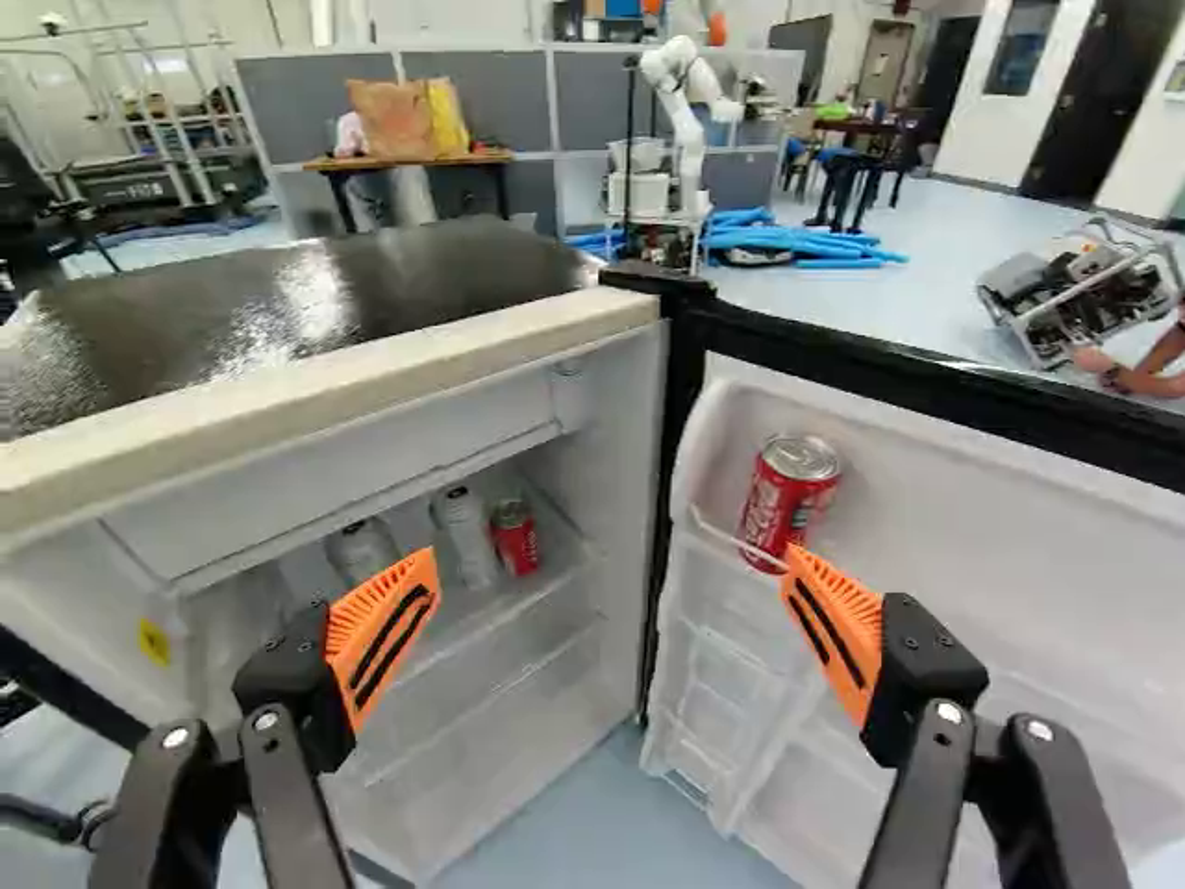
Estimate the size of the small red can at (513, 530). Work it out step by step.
Physical size ≈ 10.6 cm
Edges: (508, 499), (521, 575)
Size in pixels = √((521 − 508)² + (575 − 499)²) = 77 px
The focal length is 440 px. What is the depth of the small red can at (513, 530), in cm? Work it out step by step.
Depth = focal length × physical size ÷ size in pixels = 440 × 10.6 ÷ 77 = 60.6 cm
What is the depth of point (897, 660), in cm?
11.6
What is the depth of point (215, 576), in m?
0.334
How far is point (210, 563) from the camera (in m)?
0.326
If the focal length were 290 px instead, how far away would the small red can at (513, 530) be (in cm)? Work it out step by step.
Depth = focal length × physical size ÷ size in pixels = 290 × 10.6 ÷ 77 = 39.9 cm
